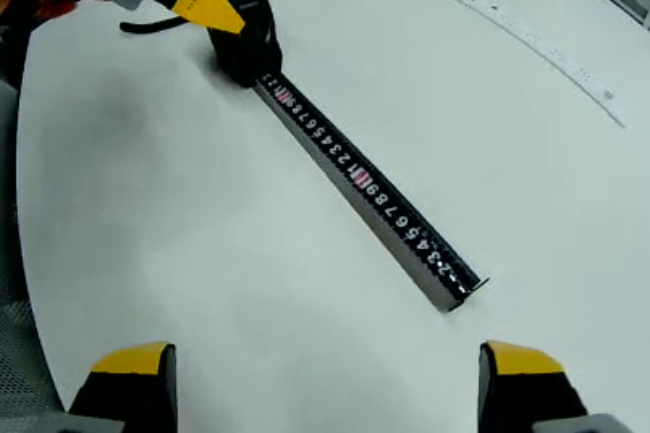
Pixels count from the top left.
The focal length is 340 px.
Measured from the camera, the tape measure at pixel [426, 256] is 19.7 cm away.
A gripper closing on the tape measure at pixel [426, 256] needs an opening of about 2.8 cm.
